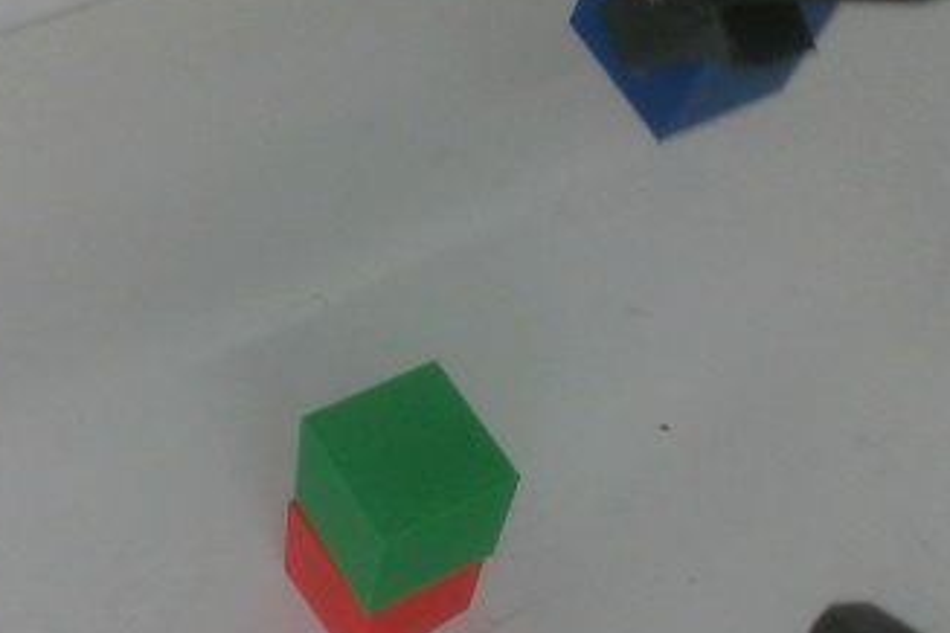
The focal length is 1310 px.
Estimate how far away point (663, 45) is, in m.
0.319
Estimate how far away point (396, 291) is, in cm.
60.2
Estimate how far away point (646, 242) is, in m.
0.623
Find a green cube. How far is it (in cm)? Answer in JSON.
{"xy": [405, 466], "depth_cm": 39.1}
